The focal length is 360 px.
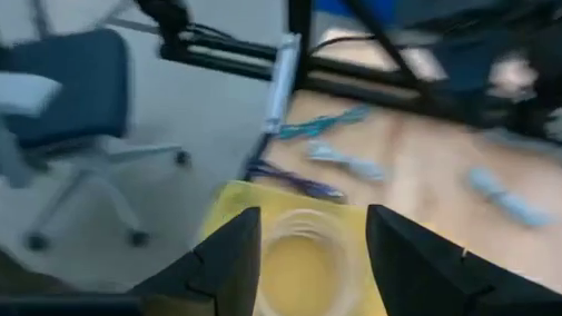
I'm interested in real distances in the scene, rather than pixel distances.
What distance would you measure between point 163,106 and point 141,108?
0.346 ft

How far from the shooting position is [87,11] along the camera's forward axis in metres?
2.363

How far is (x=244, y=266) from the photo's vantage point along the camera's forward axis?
0.250 ft

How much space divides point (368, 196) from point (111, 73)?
3.091 feet

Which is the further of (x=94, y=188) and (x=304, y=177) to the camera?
(x=94, y=188)

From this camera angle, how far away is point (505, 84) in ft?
1.900

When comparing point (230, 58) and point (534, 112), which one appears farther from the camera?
point (230, 58)

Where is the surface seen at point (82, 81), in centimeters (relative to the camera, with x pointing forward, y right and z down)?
(107.7, -60.2, -23.2)

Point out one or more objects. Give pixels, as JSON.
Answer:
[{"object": "beige cable", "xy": [304, 279]}]

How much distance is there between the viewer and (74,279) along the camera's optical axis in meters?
1.263

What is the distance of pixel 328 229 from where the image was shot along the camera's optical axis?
1.435 feet

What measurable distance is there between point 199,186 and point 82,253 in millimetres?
496

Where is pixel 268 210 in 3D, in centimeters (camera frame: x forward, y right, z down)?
(45.5, -1.6, 6.7)

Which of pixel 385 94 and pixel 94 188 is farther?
pixel 94 188

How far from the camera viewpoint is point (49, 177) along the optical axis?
1.535m

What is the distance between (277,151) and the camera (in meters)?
0.539

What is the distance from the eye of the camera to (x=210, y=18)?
2.248 m

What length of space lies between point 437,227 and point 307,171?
18.5 cm
